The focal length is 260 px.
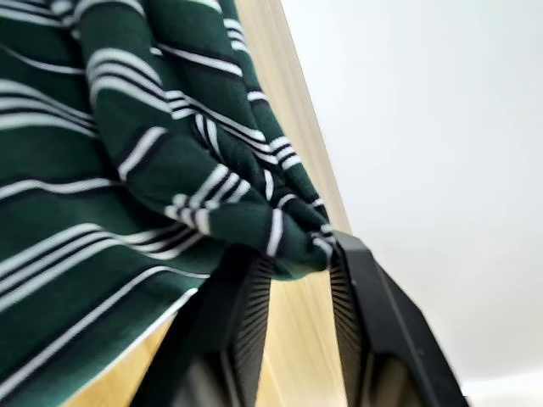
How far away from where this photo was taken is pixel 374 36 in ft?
1.579

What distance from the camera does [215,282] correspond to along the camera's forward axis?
0.205 ft

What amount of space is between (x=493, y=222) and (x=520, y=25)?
0.350m

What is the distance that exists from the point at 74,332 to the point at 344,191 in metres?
0.560

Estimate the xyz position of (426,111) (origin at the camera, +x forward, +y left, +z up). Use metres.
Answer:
(0.494, -0.289, 0.203)

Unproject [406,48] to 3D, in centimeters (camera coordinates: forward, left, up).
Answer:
(47.2, -24.2, 30.9)

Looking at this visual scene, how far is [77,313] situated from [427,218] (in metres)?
0.610

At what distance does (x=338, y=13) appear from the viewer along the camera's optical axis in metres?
0.488

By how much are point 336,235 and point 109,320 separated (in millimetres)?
80

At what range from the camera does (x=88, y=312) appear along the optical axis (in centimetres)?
8.4

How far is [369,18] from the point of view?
47.5cm

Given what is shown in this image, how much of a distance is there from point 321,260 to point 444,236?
1.939 ft

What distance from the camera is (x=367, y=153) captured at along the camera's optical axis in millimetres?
548

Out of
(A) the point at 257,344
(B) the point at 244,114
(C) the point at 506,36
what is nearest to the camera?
(A) the point at 257,344

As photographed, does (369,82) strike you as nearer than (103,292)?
No

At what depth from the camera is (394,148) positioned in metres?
0.530

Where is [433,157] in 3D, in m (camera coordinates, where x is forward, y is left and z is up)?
(0.515, -0.315, 0.120)

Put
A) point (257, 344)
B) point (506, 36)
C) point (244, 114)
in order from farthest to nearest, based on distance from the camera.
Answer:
point (506, 36)
point (244, 114)
point (257, 344)

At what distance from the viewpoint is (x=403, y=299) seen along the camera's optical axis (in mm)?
63

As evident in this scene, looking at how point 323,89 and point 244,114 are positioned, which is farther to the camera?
point 323,89

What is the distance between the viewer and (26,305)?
3.06 inches

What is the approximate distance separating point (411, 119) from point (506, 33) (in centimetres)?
19.4

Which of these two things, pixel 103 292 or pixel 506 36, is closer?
pixel 103 292
